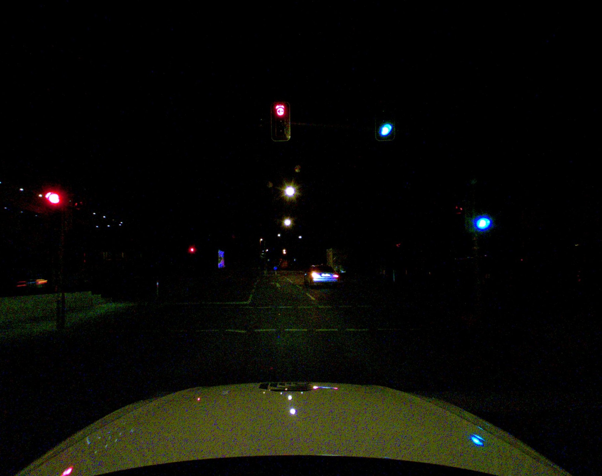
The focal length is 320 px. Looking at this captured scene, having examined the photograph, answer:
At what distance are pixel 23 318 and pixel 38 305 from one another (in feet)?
1.87

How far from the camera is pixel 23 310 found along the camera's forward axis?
7.74m

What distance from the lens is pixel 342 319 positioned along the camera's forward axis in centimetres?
864

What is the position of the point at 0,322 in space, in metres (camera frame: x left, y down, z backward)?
(7.08, 1.95, -7.04)

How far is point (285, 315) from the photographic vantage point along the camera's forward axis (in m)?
9.25

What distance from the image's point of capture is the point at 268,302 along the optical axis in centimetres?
1260

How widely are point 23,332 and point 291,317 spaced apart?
248 inches

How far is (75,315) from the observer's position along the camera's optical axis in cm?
869

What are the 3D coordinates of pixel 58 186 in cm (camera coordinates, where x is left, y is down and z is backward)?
(695, -144, -891)

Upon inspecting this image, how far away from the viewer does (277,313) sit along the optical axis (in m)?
9.60

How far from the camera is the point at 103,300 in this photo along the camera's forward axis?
11.2 m

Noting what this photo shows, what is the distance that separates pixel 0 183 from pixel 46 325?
335 cm

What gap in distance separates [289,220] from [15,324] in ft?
139

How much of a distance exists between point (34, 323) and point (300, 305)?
7839 mm

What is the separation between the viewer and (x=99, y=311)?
9462 millimetres

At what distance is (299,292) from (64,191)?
10903mm

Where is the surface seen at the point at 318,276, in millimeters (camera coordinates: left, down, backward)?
(-1020, 2268, -19025)

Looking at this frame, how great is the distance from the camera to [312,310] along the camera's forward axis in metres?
10.4
